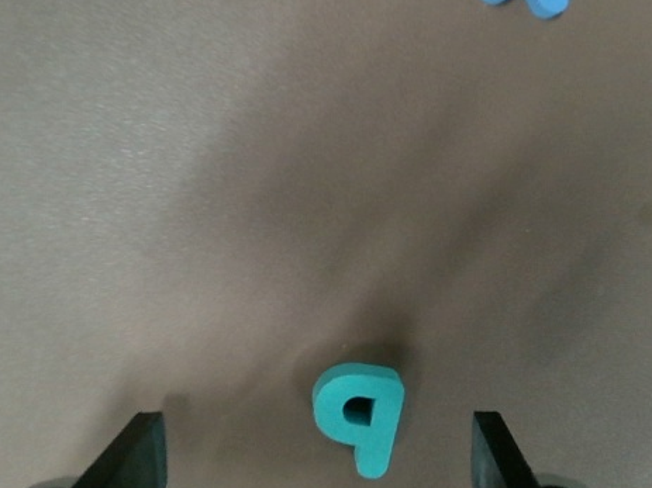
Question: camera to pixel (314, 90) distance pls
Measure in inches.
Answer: 5.9 in

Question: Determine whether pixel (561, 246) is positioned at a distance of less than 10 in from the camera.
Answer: yes

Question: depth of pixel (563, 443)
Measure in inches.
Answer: 6.7 in

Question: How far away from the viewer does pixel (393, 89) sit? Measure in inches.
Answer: 5.9 in

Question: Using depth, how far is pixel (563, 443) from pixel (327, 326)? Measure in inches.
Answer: 3.3 in

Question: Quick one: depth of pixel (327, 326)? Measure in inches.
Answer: 6.3 in

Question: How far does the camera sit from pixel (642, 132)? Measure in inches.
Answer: 6.2 in

